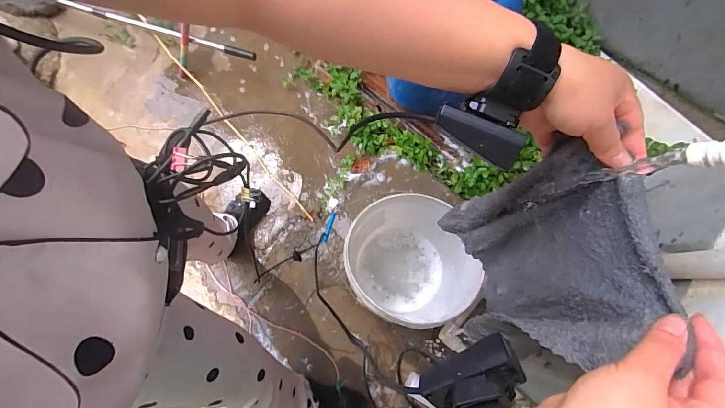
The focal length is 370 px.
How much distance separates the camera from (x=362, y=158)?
1.300 m

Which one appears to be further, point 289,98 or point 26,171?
point 289,98

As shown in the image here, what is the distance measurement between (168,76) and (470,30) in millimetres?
1474

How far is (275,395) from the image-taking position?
74.9 cm

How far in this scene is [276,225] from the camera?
1256 millimetres

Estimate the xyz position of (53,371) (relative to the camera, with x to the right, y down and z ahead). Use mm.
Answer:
(-156, 85, 186)

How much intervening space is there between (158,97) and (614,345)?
158.4 cm

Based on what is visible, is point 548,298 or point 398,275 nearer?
point 548,298

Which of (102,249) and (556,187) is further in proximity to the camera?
(556,187)

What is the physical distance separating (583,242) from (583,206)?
0.035 meters

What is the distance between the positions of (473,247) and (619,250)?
250 mm

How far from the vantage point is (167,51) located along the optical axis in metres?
1.397

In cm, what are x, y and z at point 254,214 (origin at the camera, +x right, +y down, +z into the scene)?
(-35.9, 3.6, 122.9)

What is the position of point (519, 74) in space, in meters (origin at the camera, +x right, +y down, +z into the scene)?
(0.105, -0.087, 0.247)

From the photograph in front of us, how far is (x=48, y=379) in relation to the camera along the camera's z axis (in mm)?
182

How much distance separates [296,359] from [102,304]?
0.965 metres

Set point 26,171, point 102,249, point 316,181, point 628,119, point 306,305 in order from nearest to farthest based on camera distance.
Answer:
point 26,171 → point 102,249 → point 628,119 → point 306,305 → point 316,181

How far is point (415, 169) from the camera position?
124.1cm

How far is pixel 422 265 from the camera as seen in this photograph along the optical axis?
1146mm

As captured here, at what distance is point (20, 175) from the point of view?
0.182 metres

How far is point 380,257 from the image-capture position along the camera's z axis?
3.795ft

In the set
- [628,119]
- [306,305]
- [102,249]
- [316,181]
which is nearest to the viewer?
[102,249]

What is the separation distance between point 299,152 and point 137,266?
1.118 metres
